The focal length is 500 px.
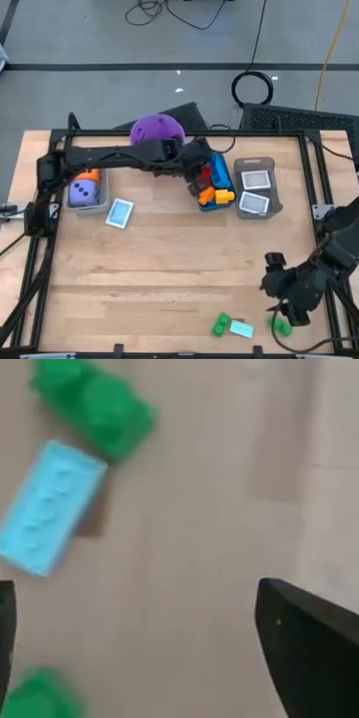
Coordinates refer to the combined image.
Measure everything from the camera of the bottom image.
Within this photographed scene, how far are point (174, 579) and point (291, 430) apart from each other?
9.3 cm

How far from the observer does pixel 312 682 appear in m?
0.090

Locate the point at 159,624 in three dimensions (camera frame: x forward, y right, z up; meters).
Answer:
(0.242, -0.010, -0.041)

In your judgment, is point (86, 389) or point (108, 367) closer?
point (86, 389)

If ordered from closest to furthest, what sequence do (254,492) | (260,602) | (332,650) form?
(332,650) < (260,602) < (254,492)

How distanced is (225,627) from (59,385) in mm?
138

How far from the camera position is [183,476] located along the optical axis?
0.255m

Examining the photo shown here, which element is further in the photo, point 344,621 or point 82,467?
point 82,467

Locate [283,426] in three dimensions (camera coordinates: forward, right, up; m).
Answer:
(0.256, 0.050, 0.055)

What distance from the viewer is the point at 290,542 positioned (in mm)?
247

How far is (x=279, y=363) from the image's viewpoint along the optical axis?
0.262m

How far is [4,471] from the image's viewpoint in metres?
0.260

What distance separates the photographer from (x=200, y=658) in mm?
239

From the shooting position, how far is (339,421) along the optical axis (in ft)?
0.838

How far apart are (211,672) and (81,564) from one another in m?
0.080

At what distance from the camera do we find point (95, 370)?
0.242 m

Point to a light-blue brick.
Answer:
(48,508)

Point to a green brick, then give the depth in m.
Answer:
(92, 394), 0.227 m
